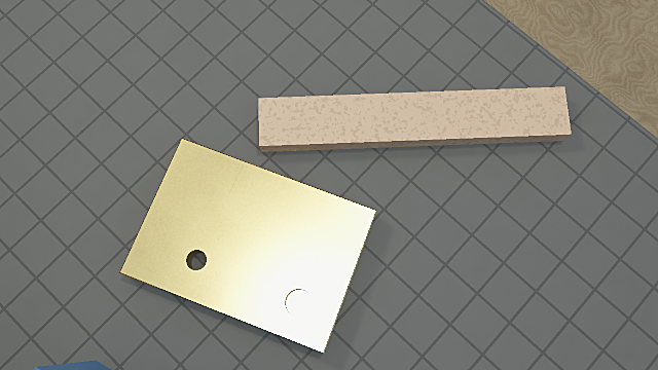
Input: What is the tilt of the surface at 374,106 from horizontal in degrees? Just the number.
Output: 0
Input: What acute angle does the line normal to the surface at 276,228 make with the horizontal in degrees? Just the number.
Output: 90
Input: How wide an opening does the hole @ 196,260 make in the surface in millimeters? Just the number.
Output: 8
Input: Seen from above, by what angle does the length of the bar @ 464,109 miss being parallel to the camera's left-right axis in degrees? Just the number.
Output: 2
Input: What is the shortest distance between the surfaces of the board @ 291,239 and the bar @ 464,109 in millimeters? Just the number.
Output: 9
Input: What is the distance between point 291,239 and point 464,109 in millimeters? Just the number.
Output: 94
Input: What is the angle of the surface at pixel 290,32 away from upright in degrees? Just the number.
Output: 90
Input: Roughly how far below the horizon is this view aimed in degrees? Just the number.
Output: 76
